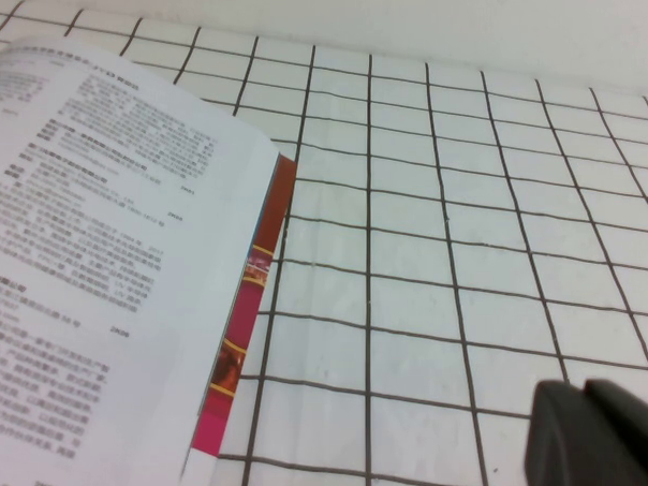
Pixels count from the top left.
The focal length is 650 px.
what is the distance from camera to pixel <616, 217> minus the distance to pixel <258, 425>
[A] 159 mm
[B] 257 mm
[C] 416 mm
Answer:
A
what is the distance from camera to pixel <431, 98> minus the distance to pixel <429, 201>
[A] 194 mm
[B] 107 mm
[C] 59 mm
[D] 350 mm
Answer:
B
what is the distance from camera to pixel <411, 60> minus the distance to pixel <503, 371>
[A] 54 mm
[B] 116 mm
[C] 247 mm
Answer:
C
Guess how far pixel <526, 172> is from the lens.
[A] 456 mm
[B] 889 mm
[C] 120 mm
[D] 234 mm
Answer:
A
